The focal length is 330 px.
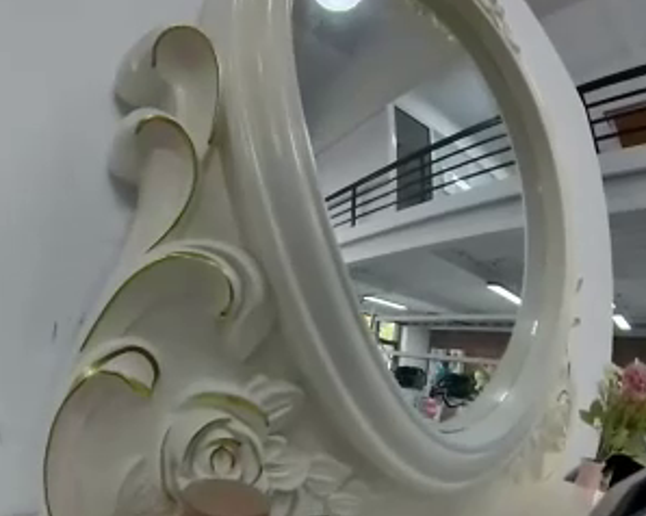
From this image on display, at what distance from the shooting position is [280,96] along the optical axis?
0.630 feet

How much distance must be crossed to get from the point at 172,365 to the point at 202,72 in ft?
0.512

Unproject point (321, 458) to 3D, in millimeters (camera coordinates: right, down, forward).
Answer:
(5, 121, 179)

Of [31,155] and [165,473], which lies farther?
[31,155]

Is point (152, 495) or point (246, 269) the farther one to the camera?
point (246, 269)

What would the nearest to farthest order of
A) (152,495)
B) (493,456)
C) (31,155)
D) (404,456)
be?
(152,495) < (31,155) < (404,456) < (493,456)

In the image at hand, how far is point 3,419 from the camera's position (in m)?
0.101

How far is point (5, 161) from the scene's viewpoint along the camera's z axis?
0.133 meters

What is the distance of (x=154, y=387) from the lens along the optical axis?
12.7cm

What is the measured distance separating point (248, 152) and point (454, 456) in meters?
0.268

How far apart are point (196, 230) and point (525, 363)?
0.432 m

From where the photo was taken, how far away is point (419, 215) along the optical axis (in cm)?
373.6

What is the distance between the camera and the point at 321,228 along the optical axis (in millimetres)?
188

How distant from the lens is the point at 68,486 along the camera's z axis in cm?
8.8

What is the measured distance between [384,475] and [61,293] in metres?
0.243

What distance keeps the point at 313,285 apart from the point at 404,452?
136 mm

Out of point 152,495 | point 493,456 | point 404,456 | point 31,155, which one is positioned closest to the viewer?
point 152,495

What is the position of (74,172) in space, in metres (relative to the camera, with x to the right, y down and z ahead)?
(-0.133, -0.058, 0.157)

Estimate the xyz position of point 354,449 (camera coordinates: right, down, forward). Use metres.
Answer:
(0.026, 0.120, 0.190)

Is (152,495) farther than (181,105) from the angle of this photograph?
No

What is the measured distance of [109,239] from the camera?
161mm

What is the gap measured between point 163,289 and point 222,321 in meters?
0.033

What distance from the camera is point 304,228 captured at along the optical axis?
0.596ft
